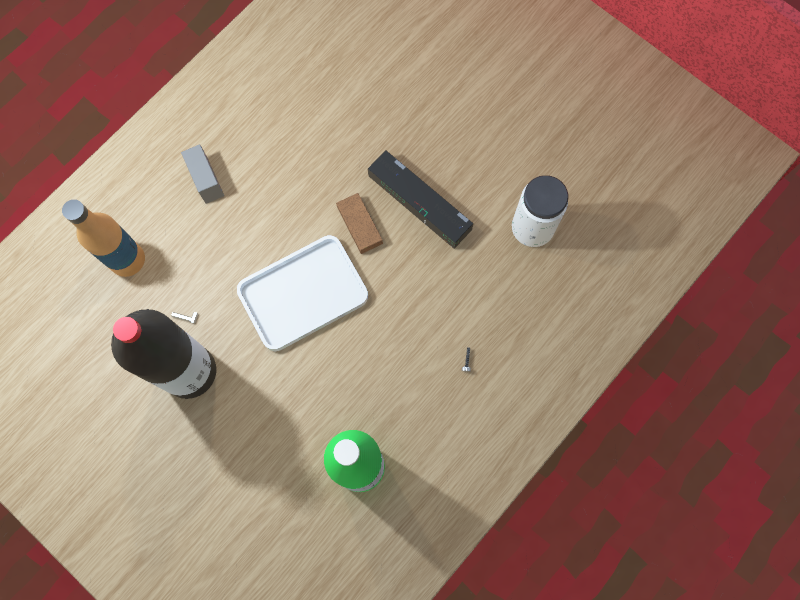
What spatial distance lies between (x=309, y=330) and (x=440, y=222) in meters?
0.27

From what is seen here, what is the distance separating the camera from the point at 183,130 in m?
1.45

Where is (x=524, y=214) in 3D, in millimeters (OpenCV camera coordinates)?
(188, -129, 1284)

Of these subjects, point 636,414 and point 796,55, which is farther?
point 636,414

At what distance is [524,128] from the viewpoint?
1.44m

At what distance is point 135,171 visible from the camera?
1432mm

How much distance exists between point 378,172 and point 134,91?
126.3 centimetres

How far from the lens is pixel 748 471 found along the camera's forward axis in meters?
2.10

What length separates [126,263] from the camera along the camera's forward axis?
4.383 ft

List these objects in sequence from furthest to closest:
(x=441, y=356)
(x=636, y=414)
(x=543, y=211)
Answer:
(x=636, y=414) > (x=441, y=356) > (x=543, y=211)

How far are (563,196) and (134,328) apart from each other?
0.64m

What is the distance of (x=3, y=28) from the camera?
2.42 m

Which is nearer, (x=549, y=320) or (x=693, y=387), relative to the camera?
(x=549, y=320)

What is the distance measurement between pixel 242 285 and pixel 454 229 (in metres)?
0.35

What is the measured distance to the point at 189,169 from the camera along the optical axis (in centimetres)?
137.4

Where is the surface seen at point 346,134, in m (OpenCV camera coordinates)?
(-0.091, -0.281, 1.445)

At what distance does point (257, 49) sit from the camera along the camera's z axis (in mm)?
1487
